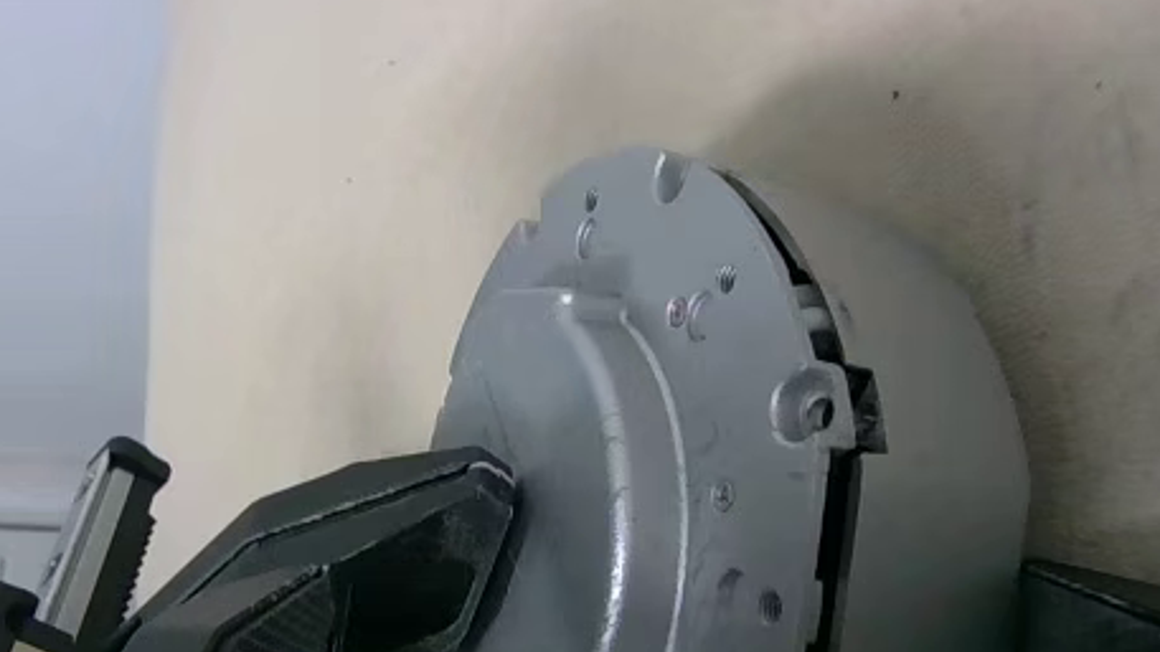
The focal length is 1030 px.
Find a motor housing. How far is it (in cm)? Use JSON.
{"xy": [904, 511], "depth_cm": 8.3}
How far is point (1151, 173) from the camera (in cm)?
9.1
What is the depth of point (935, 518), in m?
0.09
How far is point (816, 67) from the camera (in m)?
0.13
